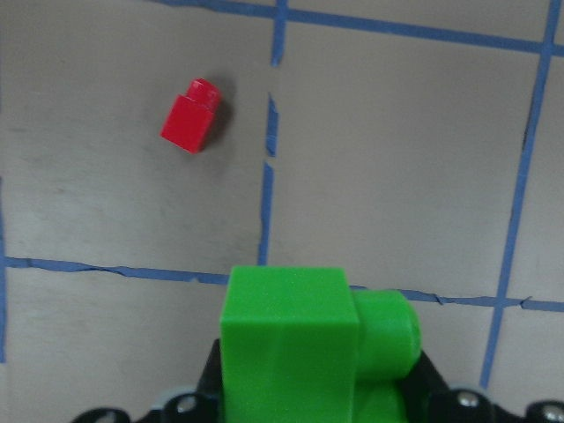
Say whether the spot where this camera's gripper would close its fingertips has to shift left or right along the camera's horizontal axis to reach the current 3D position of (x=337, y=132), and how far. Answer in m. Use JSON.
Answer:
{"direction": "right", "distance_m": 0.037}

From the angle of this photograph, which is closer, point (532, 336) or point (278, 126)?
point (278, 126)

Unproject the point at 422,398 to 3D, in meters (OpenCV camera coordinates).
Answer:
(0.041, 0.056, 0.122)

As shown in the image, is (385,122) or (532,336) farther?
(532,336)

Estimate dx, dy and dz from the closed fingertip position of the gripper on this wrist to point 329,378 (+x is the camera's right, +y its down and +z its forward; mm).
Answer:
(1, -10, -43)

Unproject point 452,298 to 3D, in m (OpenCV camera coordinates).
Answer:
(0.166, 0.085, 0.402)

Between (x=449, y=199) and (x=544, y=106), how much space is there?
4.67 inches

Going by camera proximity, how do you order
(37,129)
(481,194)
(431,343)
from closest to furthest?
(37,129)
(481,194)
(431,343)

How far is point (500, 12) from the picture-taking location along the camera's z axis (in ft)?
1.165

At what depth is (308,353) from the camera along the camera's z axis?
11.5cm

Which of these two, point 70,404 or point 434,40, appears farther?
point 70,404

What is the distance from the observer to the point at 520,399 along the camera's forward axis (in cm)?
42.8

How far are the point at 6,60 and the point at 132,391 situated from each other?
322mm

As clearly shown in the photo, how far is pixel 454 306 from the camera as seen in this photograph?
40.4cm

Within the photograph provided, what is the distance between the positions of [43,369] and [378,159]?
376 mm

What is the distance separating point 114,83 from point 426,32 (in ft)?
0.895

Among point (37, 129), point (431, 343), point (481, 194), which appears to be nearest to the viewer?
point (37, 129)

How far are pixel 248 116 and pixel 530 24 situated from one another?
10.32 inches

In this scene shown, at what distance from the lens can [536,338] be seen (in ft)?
1.363

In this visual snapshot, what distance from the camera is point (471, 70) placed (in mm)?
363

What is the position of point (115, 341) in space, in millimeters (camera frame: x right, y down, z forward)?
(-162, 124, 392)

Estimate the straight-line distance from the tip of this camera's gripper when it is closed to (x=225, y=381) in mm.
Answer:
52

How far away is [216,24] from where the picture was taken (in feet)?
1.133

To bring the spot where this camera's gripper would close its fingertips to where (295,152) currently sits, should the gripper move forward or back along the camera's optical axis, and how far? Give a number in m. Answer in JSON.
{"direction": "forward", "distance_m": 0.208}

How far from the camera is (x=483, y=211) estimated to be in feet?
1.272

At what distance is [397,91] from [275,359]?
12.08 inches

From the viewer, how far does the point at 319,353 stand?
115 millimetres
